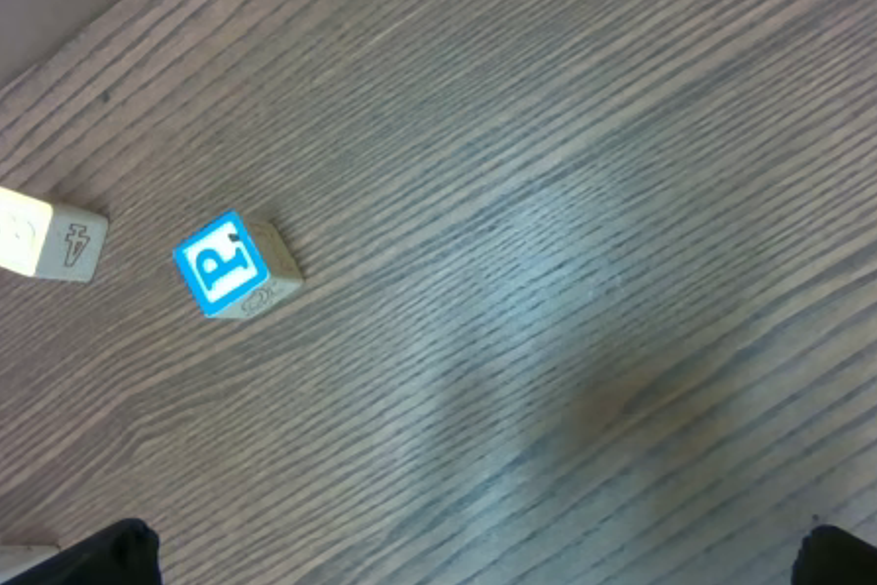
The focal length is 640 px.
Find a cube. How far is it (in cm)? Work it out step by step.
Position in the image: (38, 238)
Edge pixels: (29, 276), (49, 202)
Apparent size = sqrt((49 - 29)^2 + (276 - 202)^2) = 77 px
Actual size: about 3.0 cm
Depth = focal length * actual size / apparent size = 640 * 3.0 / 77 = 24.9 cm
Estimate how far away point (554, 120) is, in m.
0.246
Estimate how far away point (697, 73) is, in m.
0.237
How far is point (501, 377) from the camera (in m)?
0.248
